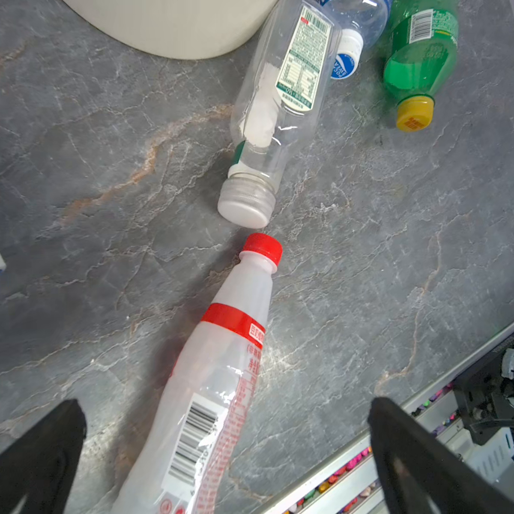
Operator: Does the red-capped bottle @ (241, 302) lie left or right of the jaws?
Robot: right
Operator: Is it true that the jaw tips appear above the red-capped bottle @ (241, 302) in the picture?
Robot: no
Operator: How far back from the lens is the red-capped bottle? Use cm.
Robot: 19
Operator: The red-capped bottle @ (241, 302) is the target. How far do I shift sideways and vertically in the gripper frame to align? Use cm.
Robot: 2 right, 3 down
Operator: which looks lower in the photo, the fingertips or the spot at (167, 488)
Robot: the spot at (167, 488)
